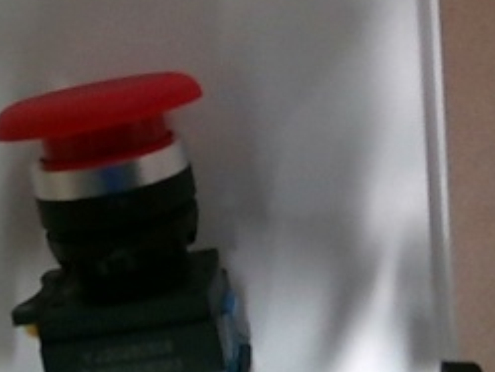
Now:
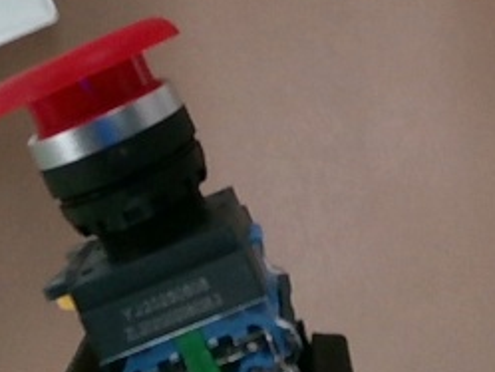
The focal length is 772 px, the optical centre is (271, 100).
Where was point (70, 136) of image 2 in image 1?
moved
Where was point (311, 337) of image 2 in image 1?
on the gripper
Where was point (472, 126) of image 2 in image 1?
out of view
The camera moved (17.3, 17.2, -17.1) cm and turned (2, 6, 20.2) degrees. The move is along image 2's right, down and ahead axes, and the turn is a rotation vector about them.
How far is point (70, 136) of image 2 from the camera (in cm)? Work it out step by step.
In image 1: it moved, so can't triangulate
Depth ≈ 13.3 cm
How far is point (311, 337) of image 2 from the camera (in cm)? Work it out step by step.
In image 1: it moves with the camera, so can't triangulate
Depth ≈ 15.4 cm
